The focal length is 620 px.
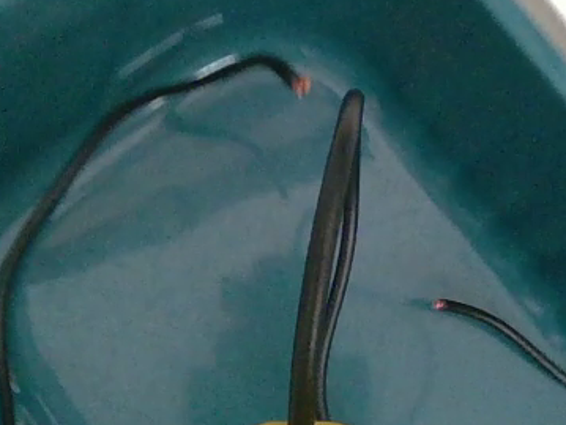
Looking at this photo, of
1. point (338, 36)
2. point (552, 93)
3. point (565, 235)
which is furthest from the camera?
point (338, 36)

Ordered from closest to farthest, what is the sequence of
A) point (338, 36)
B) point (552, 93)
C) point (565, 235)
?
point (552, 93), point (565, 235), point (338, 36)

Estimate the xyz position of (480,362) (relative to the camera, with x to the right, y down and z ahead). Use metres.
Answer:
(0.055, 0.042, 0.171)

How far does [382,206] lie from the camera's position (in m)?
0.175

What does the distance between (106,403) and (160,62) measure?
0.306 feet

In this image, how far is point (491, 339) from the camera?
0.171 meters

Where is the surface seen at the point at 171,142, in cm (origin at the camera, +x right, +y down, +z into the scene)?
(-3.2, -2.0, 17.6)

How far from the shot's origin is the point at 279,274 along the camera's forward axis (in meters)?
0.173

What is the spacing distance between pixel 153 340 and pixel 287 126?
7.1 centimetres

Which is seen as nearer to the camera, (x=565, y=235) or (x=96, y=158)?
(x=565, y=235)

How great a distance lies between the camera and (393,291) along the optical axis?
0.173m

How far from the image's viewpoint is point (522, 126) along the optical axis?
134 millimetres

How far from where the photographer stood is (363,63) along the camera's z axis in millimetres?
171

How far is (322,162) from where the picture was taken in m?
0.177

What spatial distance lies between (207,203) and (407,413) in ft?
0.265

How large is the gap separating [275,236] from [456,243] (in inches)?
2.02

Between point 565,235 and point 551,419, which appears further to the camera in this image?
point 551,419

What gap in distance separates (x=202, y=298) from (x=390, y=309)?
0.052 m

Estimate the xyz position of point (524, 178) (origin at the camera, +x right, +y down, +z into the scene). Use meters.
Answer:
(0.057, -0.008, 0.146)

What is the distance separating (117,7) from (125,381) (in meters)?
0.097

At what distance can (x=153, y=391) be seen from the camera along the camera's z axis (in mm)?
169

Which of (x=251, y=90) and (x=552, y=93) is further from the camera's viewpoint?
(x=251, y=90)

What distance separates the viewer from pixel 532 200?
149 mm
